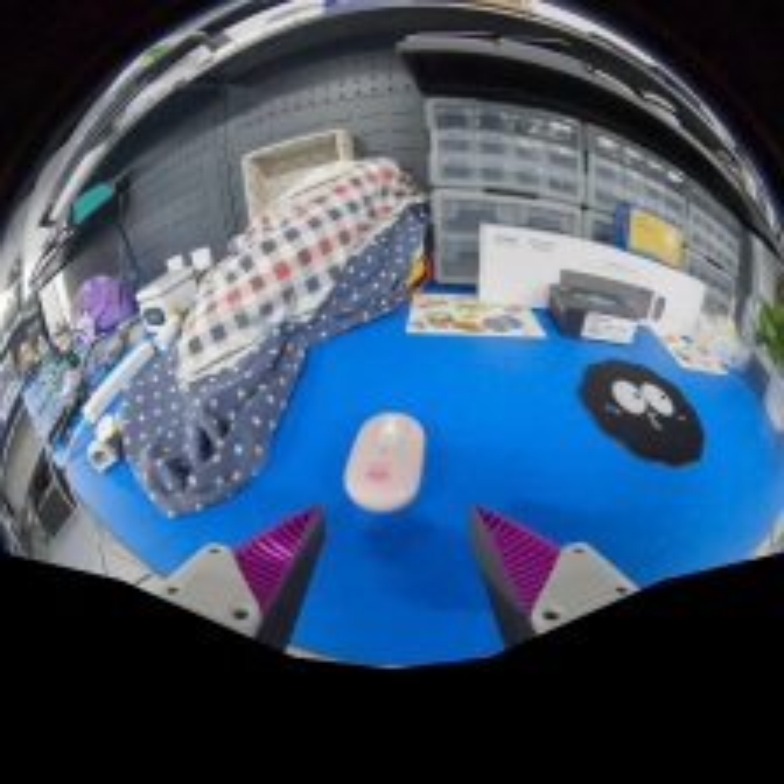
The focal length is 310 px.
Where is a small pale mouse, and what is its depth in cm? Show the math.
Pixel: (386, 460)
Endpoints: (348, 462), (421, 462)
Apparent size = 421 - 348 = 73 px
Real size ~ 5.8 cm
Depth = focal length * real size / apparent size = 310 * 5.8 / 73 = 24.6 cm
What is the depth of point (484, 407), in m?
0.313
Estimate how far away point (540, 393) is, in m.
0.324
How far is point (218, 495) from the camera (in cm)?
23.3
